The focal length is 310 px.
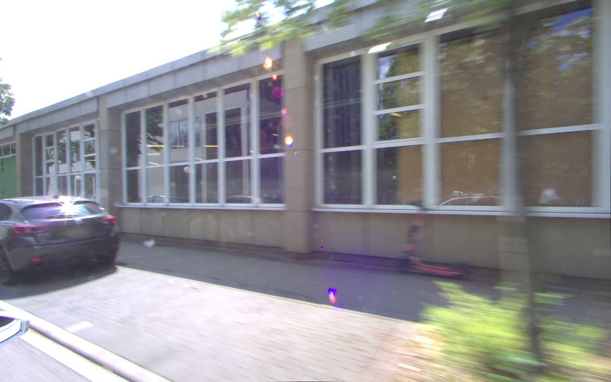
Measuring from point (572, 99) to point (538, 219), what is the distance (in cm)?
389

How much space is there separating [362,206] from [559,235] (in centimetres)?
312

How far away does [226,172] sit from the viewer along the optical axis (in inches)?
328

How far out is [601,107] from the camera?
4413 millimetres

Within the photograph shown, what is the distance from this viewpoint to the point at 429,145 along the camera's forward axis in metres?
5.65

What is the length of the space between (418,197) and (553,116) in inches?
91.3

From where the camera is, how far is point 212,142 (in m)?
24.4

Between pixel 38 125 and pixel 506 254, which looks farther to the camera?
pixel 38 125

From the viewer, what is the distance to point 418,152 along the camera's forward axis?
5.84m

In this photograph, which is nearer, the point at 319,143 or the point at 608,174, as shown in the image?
the point at 608,174

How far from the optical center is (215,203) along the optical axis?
852cm

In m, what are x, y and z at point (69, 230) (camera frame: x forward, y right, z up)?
(5.60, -4.25, -0.58)

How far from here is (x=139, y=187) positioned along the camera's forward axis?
10976 mm

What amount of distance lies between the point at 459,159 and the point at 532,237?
12.0 feet

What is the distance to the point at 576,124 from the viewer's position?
465cm

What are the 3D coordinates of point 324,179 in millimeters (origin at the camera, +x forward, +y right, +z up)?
(6888, 402, 370)

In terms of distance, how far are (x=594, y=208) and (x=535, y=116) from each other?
359cm

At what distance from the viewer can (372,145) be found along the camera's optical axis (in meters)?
6.23

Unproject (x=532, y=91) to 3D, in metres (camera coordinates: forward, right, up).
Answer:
(2.10, 1.53, 0.68)

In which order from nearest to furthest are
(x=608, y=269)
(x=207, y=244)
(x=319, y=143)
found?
(x=608, y=269) < (x=319, y=143) < (x=207, y=244)

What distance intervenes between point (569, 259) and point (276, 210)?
207 inches

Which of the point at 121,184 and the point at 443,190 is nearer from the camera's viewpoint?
the point at 443,190

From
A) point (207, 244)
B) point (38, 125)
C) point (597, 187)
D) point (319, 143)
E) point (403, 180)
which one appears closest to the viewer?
point (597, 187)
